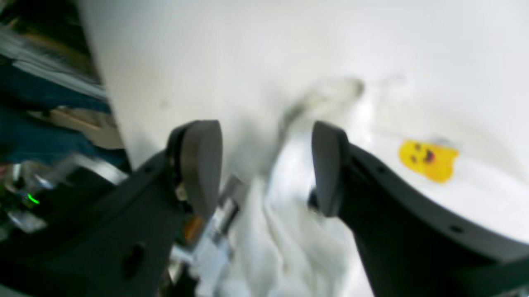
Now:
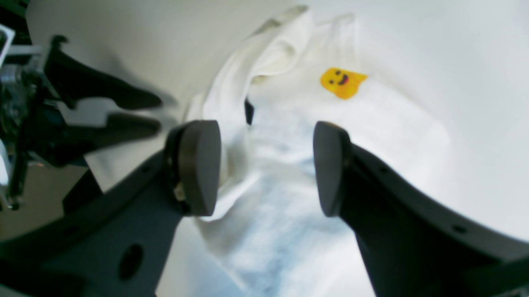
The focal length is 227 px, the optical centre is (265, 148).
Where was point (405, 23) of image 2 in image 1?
[513, 92]
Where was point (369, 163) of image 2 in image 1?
on the gripper
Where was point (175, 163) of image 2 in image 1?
on the gripper
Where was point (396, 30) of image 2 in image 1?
[501, 98]
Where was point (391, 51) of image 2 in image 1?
[493, 121]
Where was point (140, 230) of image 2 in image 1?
on the gripper
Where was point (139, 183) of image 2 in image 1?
on the gripper
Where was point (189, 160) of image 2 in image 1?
on the gripper
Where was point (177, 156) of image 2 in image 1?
on the gripper
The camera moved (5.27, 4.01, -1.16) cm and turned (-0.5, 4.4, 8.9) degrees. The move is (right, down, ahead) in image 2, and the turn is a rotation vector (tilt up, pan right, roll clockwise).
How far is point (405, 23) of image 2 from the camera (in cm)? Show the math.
Same point in image 1: (513, 92)
Lens distortion: too large to triangulate
Depth by eye ≈ 21.7 cm
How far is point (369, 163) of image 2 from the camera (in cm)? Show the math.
Same point in image 1: it moves with the camera, so can't triangulate
Depth by eye ≈ 7.8 cm
